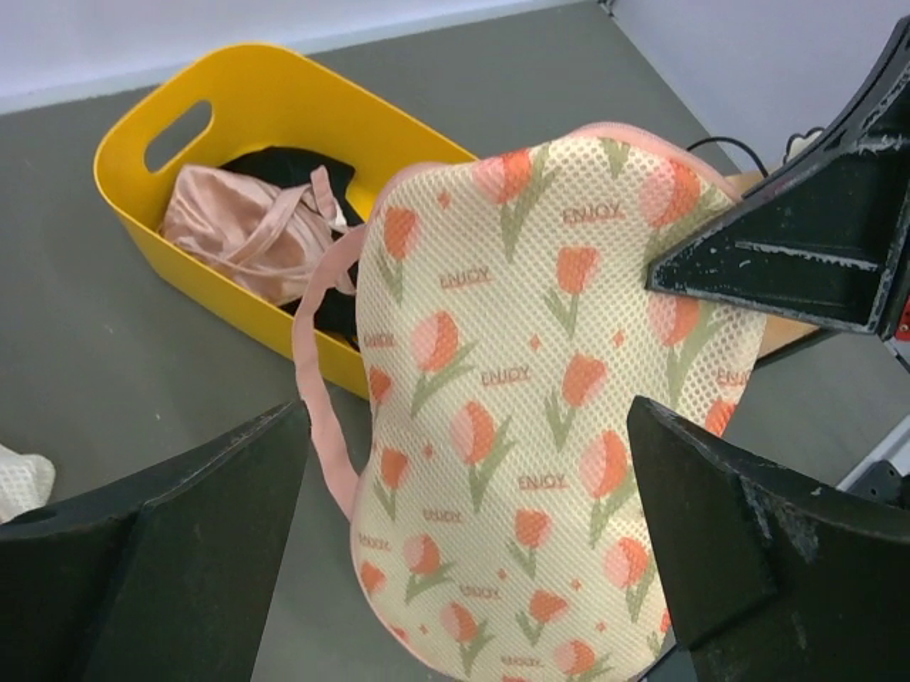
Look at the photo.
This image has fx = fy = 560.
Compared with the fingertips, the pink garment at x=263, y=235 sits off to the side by 15.3 centimeters to the left.
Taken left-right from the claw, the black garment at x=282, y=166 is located 16.1 centimeters to the left.
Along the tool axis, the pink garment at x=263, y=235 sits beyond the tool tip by 24.7 centimeters.
